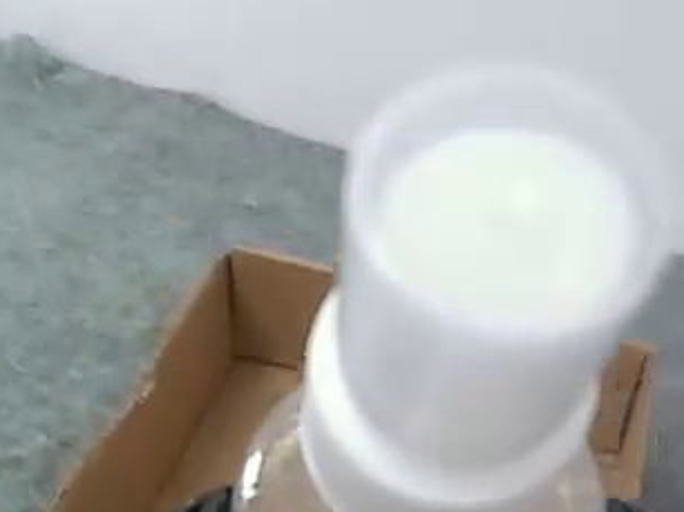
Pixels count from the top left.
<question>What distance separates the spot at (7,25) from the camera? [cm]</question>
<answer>69.2</answer>
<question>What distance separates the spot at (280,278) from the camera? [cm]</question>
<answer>46.7</answer>
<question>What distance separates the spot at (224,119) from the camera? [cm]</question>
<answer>61.4</answer>
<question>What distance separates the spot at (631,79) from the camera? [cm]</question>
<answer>54.0</answer>
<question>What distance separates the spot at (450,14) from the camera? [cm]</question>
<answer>56.2</answer>
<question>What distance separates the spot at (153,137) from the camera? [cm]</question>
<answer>59.5</answer>
